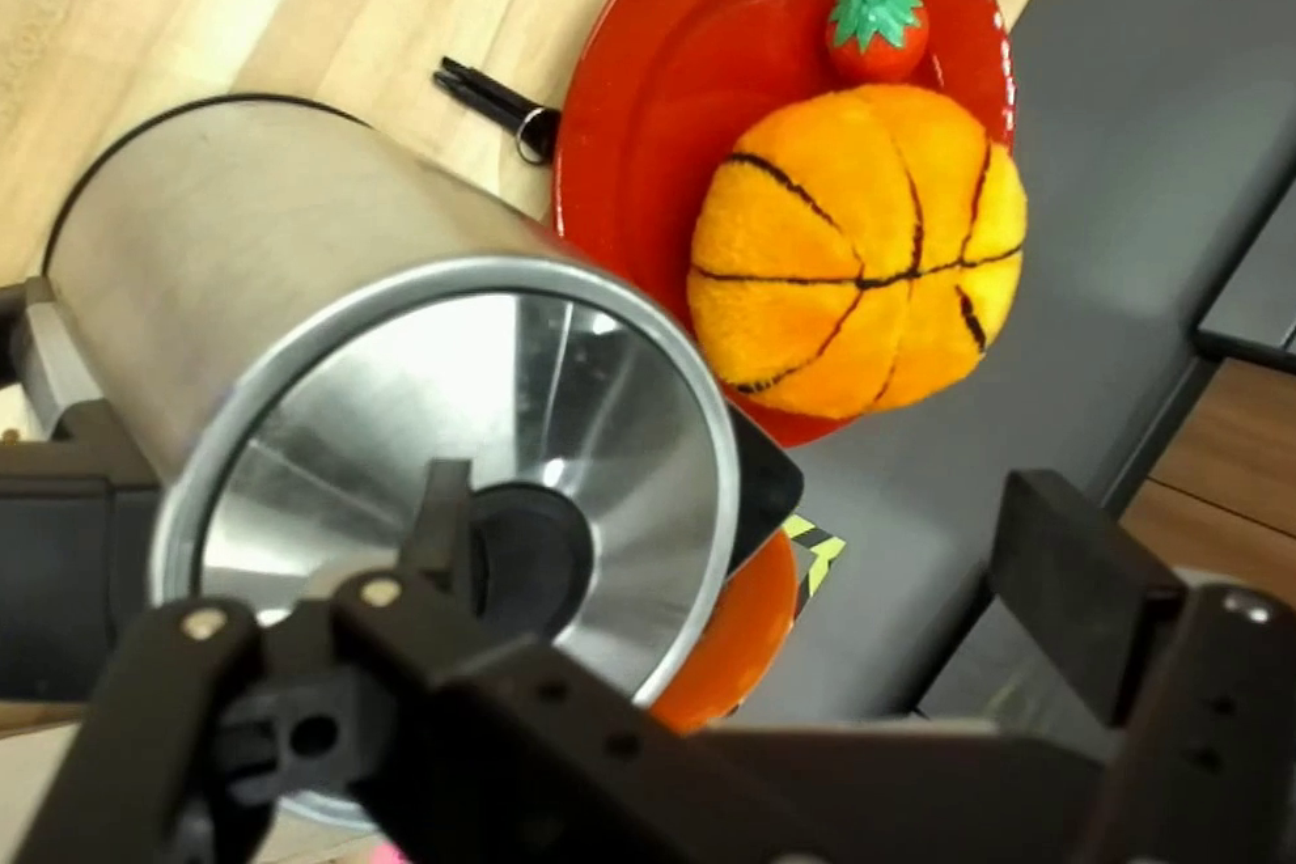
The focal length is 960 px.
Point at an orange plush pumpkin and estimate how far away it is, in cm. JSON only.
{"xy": [854, 276], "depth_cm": 36.9}
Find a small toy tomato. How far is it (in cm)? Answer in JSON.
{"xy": [877, 21], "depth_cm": 41.4}
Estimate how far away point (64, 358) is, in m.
0.227
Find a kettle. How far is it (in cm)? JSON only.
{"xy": [301, 325], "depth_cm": 15.6}
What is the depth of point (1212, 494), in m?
2.572
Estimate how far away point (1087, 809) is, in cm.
8.5
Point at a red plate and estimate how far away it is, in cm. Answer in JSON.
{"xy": [702, 54], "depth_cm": 41.6}
